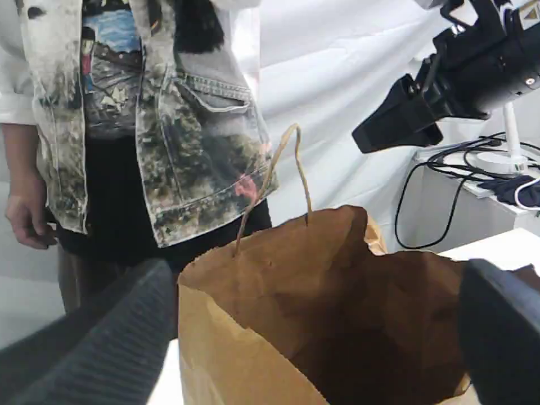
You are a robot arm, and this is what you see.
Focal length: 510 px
* **axial distance tip to the bag located at 318,319:** 26.5cm
* **the bag located at 318,319 above/below tool axis (wrist cam):** 20.0cm down
